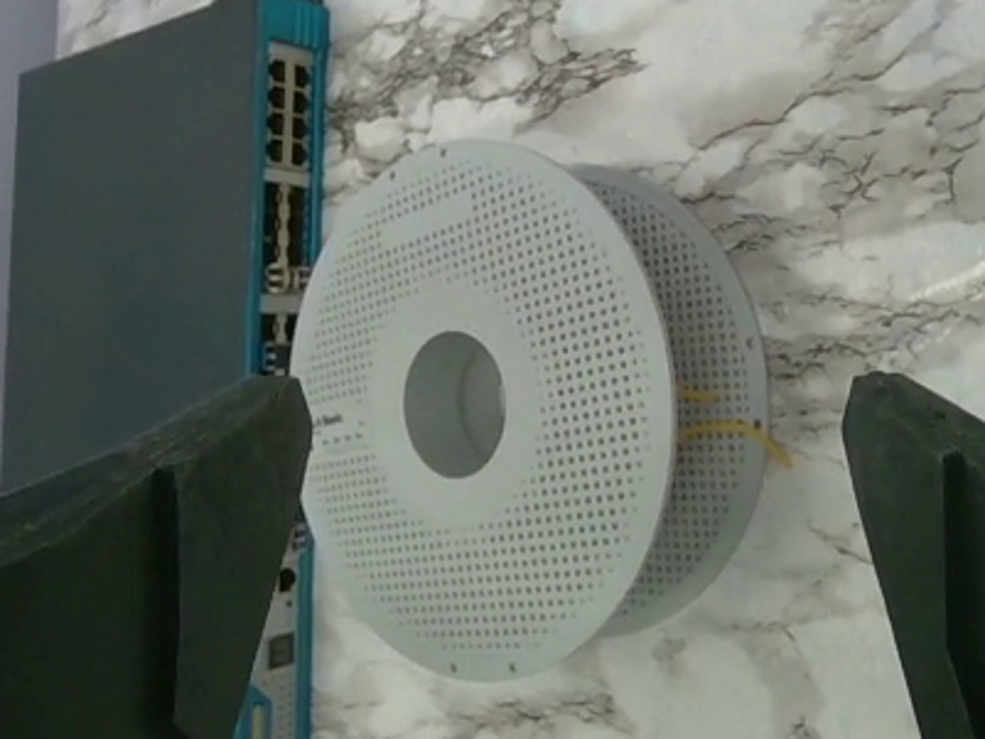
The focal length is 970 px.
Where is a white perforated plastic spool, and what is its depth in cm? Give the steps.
Location: (463, 487)
Edges: (462, 143), (510, 676)
Size in pixels = √((510 − 462)² + (676 − 143)²) = 535 px
True size ≈ 19.3 cm
Distance from the camera = focal length × true size / size in pixels = 970 × 19.3 / 535 = 35.0 cm
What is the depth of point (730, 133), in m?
0.372
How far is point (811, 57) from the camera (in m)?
0.353
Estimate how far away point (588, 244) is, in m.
0.325
